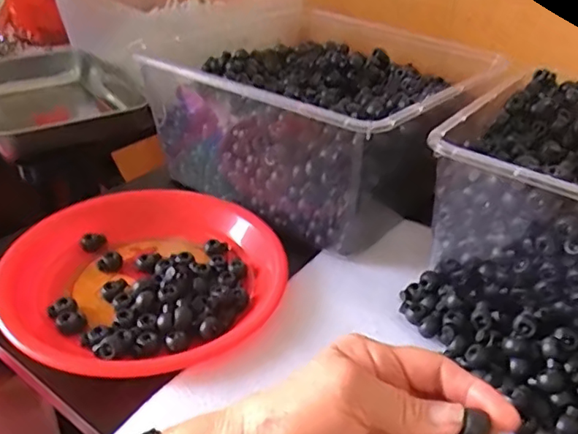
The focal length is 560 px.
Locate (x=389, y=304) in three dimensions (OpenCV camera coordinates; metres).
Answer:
(0.083, 0.072, 0.461)

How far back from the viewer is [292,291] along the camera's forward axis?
464 mm

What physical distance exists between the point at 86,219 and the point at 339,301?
24.9cm

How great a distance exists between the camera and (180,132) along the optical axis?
0.580 metres

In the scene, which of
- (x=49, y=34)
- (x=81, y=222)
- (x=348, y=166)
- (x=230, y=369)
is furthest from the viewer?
(x=49, y=34)

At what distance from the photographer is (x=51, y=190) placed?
71.0cm

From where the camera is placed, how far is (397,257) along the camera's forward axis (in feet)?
1.925

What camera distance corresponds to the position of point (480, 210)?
415 mm

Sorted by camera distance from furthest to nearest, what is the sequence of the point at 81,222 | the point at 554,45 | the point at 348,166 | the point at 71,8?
the point at 71,8
the point at 554,45
the point at 81,222
the point at 348,166

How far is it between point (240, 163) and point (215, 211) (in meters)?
0.053

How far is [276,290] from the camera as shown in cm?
46.1

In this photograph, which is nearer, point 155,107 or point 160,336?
point 160,336

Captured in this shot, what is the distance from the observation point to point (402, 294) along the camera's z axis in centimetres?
46.8

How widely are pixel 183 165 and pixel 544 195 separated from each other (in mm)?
368

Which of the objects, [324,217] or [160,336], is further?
[324,217]

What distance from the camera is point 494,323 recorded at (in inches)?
16.30

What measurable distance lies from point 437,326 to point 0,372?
1061 mm

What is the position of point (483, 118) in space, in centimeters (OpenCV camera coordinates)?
(16.8, -8.5, 48.1)

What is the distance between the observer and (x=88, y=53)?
86.3 cm

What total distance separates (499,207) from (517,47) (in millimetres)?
401

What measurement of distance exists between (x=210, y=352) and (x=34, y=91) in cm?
60.3

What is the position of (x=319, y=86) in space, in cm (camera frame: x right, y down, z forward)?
(3.3, -14.0, 59.9)
